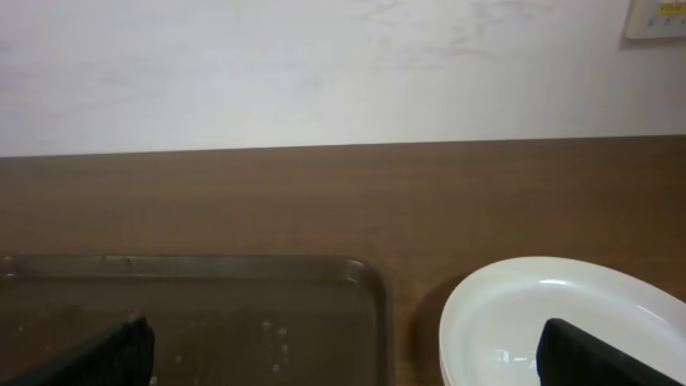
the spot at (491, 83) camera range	57.8cm
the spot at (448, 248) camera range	39.5cm
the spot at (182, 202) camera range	50.5cm
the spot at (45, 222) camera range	48.3cm
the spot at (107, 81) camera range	59.9cm
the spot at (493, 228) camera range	42.0cm
